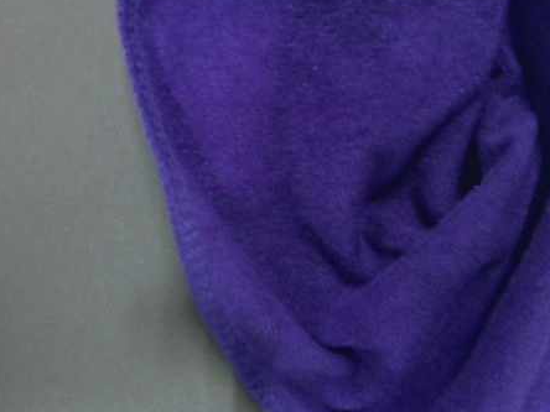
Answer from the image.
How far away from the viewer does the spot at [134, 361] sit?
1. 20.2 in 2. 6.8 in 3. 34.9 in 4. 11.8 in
2
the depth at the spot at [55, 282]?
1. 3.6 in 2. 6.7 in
2
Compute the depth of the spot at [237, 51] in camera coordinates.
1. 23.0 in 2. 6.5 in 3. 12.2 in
2
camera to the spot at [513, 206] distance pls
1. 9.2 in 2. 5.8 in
2
